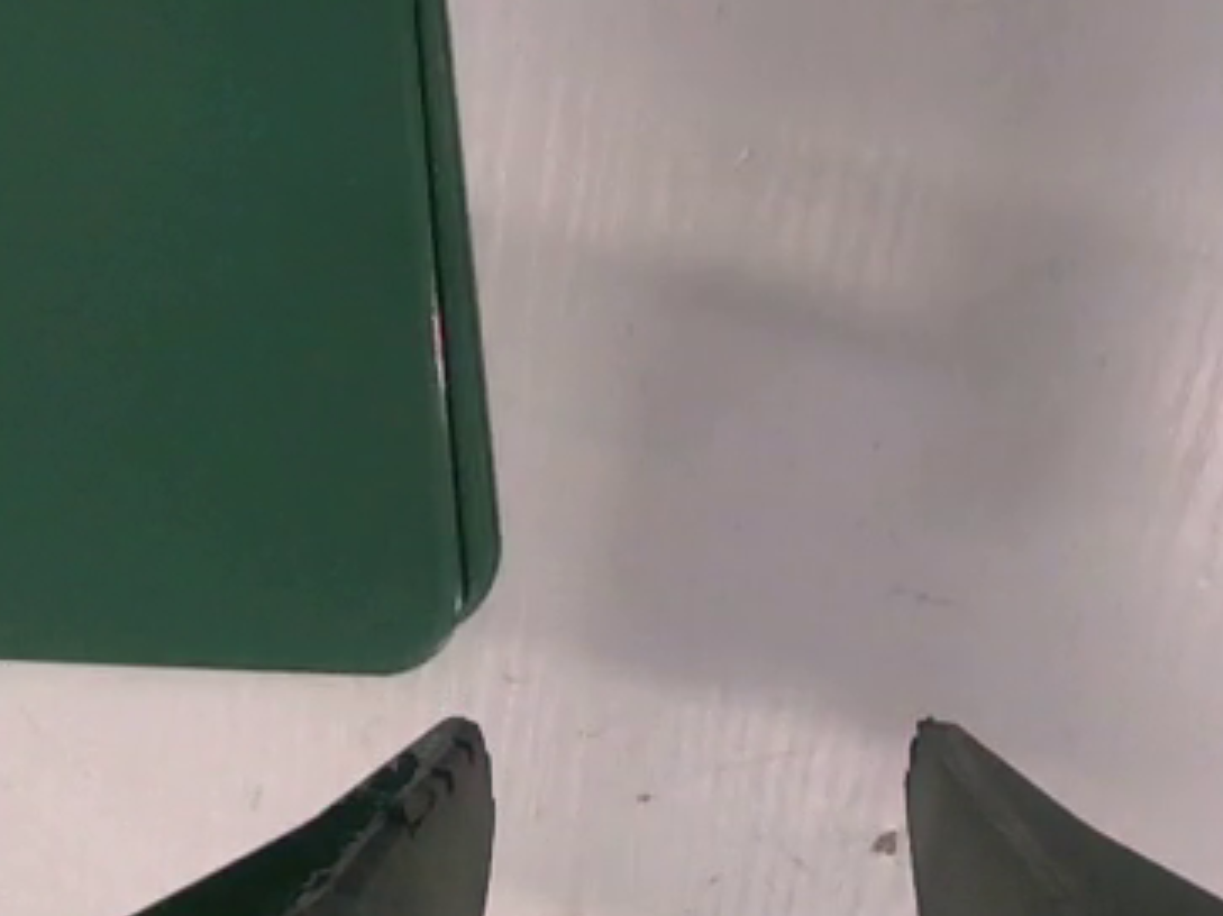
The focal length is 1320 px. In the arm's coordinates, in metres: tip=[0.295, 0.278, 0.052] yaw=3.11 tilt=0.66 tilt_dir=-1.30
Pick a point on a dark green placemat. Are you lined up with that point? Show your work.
Dark green placemat: at (52, 304)
Going straight down, the gripper lands at: (757, 667)
Gap right in the image ≈ -0.104 m
Gap up in the image ≈ 0.049 m
Image right, in the arm's axes = (cos(yaw), sin(yaw)) = (cos(3.11), sin(3.11)) = (-1.000, 0.032)
Image up, in the arm's axes = (-sin(yaw), cos(yaw)) = (-0.032, -1.000)
Move = gap right × image right + gap up × image up = -0.104 × (-1.000, 0.032) + 0.049 × (-0.032, -1.000) = (0.102, -0.052) m
Goal = tip + move = (0.295, 0.278) + (0.102, -0.052) = (0.397, 0.226) m
Distance to move = √(0.102² + (-0.052)²) = 0.114 m
Lined up (within 0.02 m)? 0.114 ≥ 0.02, so no
